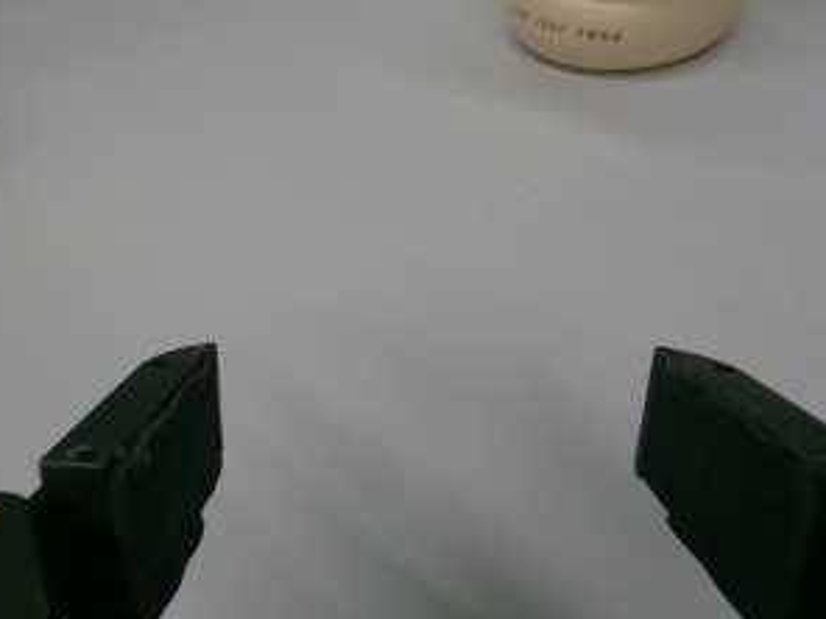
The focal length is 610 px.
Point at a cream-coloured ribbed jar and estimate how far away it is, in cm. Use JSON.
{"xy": [587, 34], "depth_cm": 24.7}
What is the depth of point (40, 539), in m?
0.066
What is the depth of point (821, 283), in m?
0.172
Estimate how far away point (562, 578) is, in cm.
13.5
